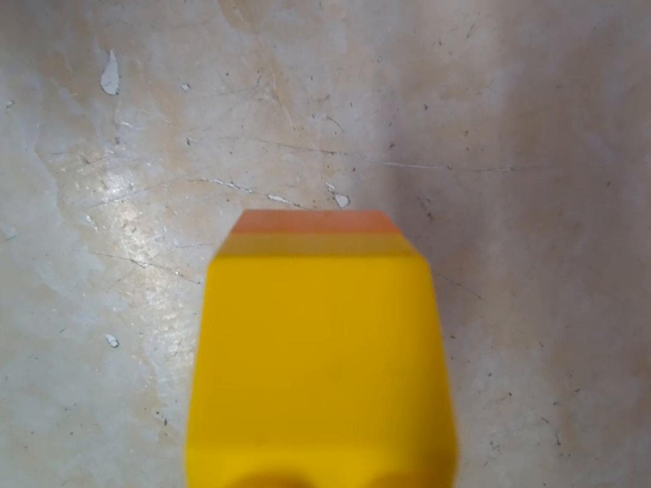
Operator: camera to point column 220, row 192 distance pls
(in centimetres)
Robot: approx. 17.2 cm
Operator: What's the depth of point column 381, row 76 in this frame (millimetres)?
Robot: approx. 167 mm
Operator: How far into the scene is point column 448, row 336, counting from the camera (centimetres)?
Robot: approx. 21.0 cm
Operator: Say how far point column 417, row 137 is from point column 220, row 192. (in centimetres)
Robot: approx. 10.1 cm
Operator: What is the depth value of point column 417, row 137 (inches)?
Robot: approx. 7.0 in
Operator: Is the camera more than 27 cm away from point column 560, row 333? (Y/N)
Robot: N
